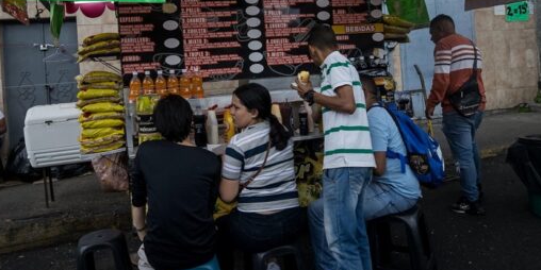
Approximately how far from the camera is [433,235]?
412 cm

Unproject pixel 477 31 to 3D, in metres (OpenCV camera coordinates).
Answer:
(4.08, -2.07, 9.53)

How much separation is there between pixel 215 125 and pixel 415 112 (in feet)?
21.4

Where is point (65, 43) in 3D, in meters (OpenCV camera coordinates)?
(-3.17, -1.43, 6.73)

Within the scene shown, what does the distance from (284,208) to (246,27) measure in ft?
7.08

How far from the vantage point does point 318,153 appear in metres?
4.19

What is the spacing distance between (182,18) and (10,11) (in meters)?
1.42

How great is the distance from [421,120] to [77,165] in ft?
19.6

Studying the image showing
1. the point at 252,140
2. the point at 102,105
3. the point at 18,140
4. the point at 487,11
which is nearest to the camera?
the point at 252,140

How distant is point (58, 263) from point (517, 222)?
4.04m

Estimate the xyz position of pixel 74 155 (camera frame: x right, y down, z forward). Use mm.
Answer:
(-2047, 218, 4559)

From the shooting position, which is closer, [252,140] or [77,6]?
[252,140]

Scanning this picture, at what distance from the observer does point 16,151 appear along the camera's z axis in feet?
20.2

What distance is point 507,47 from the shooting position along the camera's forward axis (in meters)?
9.82

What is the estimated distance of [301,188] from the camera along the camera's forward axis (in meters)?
4.10

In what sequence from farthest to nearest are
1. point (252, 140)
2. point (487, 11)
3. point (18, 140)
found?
1. point (487, 11)
2. point (18, 140)
3. point (252, 140)

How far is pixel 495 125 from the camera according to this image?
329 inches

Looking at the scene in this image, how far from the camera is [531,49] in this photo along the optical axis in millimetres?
10011

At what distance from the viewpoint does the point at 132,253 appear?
12.8ft

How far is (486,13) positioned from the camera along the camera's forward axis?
31.5ft

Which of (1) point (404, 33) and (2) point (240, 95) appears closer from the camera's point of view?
(2) point (240, 95)

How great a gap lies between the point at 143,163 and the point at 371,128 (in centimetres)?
136

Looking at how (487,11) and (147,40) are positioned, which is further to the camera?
(487,11)
